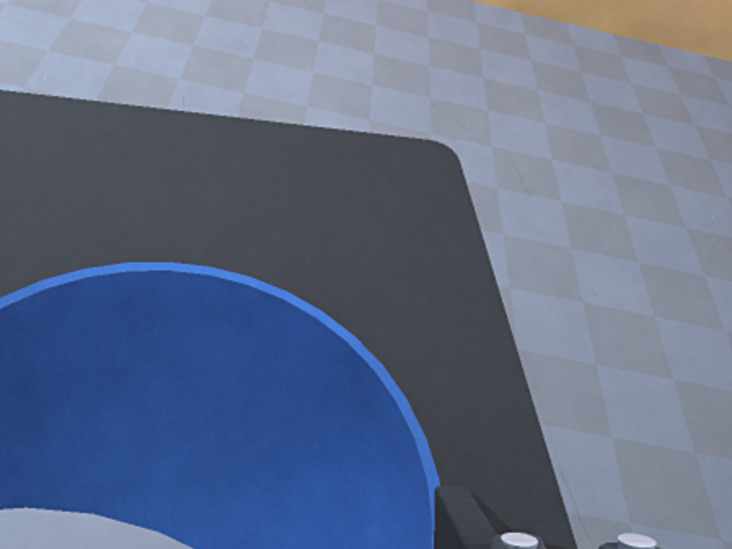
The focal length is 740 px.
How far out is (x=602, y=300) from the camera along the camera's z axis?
0.30m

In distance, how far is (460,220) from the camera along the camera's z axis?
317 millimetres

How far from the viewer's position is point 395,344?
26.4 centimetres

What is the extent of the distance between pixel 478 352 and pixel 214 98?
0.17 m

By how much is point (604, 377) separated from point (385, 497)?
123mm

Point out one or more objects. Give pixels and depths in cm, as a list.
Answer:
- bowl (176,435): 21.3 cm

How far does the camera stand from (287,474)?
0.21 m

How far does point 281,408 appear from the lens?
212 millimetres

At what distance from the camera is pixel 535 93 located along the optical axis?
0.40 m

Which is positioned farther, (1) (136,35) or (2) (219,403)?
(1) (136,35)

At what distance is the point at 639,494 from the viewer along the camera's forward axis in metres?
0.25

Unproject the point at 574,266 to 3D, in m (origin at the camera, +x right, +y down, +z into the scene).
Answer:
(0.087, -0.004, 0.315)

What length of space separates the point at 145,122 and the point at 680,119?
29.0 centimetres

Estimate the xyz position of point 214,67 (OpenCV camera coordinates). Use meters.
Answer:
(-0.073, -0.100, 0.350)

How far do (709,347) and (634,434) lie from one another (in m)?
0.06

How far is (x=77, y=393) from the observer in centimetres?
20.1
